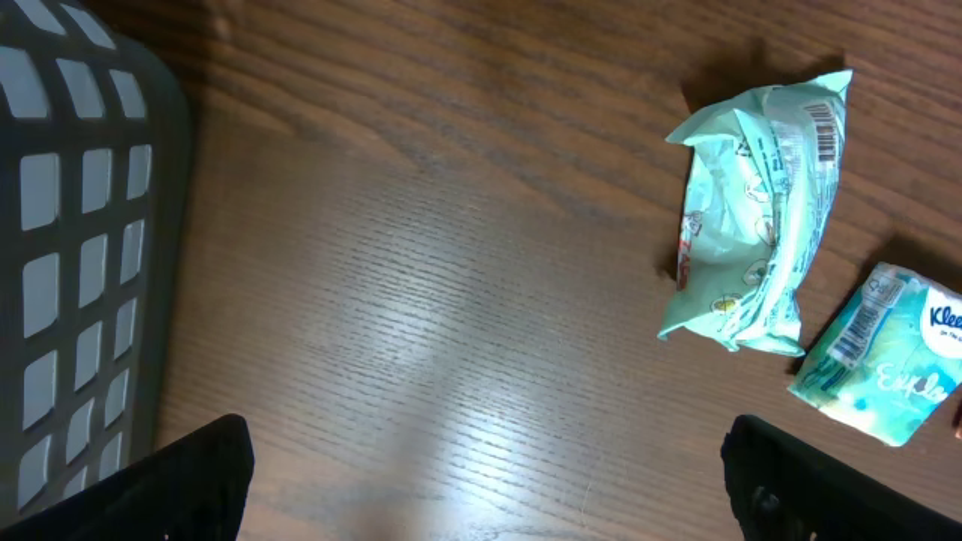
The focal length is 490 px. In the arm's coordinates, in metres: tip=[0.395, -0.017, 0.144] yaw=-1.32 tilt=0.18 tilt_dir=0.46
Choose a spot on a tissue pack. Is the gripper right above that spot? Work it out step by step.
Tissue pack: pixel (883, 358)
Going straight down, the gripper lands at: (494, 255)
Error right in the picture ~ 0.173 m
Error up in the picture ~ -0.034 m
Picture right, in the arm's axes = (cos(yaw), sin(yaw)) = (cos(-1.32), sin(-1.32)) = (0.248, -0.969)
Picture up, in the arm's axes = (-sin(yaw), cos(yaw)) = (0.969, 0.248)
Move = error right * picture right + error up * picture up = 0.173 * (0.248, -0.969) + (-0.034) * (0.969, 0.248) = (0.010, -0.176) m
Goal = tip + move = (0.395, -0.017) + (0.010, -0.176) = (0.405, -0.193) m
Distance to move = sqrt(0.010**2 + (-0.176)**2) = 0.176 m
Lined up (within 0.02 m)? 0.176 >= 0.02, so no
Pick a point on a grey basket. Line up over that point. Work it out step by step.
Grey basket: pixel (75, 239)
Going straight down, the gripper lands at: (494, 255)
Error right in the picture ~ -0.140 m
Error up in the picture ~ 0.023 m
Picture right, in the arm's axes = (cos(yaw), sin(yaw)) = (cos(-1.32), sin(-1.32)) = (0.248, -0.969)
Picture up, in the arm's axes = (-sin(yaw), cos(yaw)) = (0.969, 0.248)
Move = error right * picture right + error up * picture up = -0.140 * (0.248, -0.969) + 0.023 * (0.969, 0.248) = (-0.012, 0.141) m
Goal = tip + move = (0.395, -0.017) + (-0.012, 0.141) = (0.383, 0.124) m
Distance to move = sqrt((-0.012)**2 + 0.141**2) = 0.142 m
Already lined up (within 0.02 m)? 0.142 >= 0.02, so no
